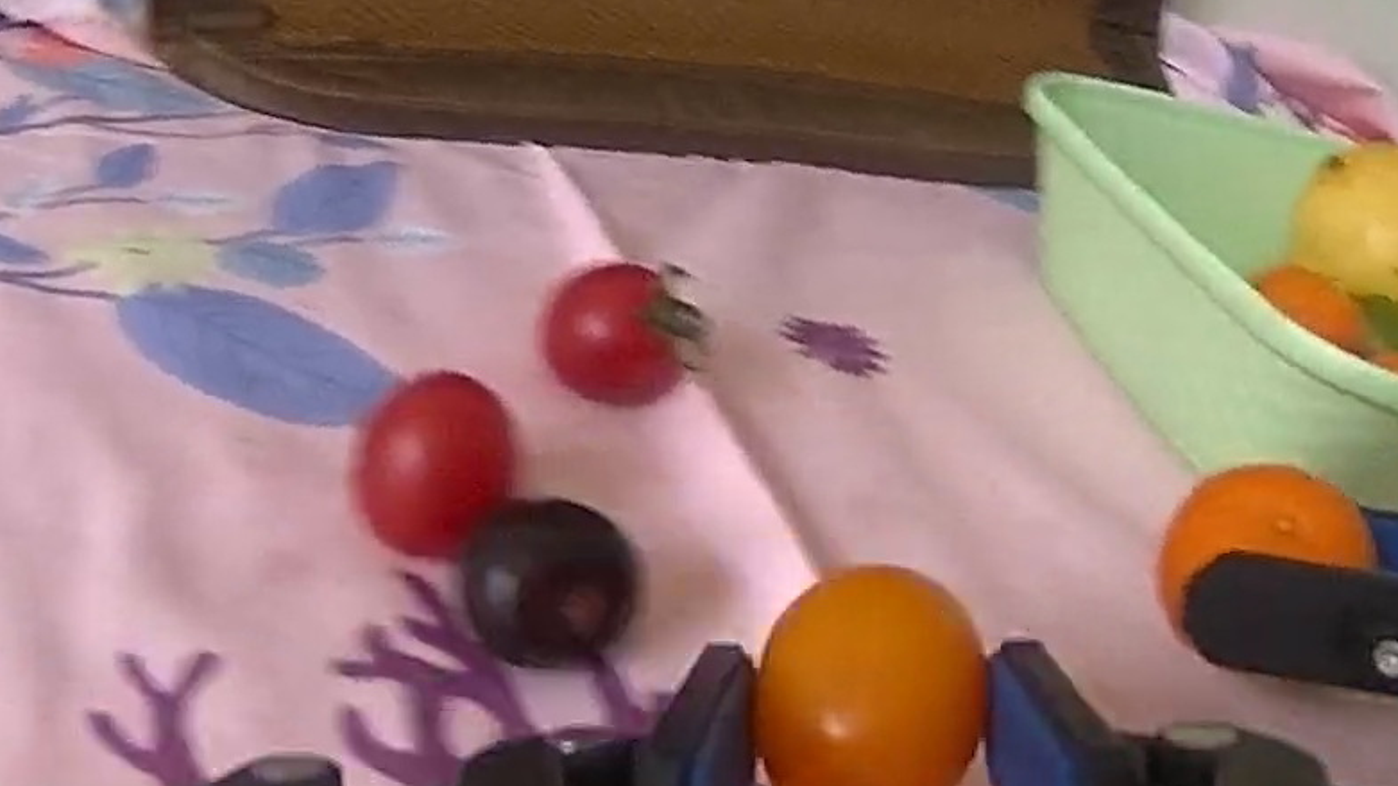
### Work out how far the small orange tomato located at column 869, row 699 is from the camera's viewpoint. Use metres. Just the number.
0.139

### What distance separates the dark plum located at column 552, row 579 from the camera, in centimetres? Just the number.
19.8

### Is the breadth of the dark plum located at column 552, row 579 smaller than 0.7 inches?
No

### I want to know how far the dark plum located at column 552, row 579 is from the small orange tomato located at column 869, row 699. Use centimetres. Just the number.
7.6

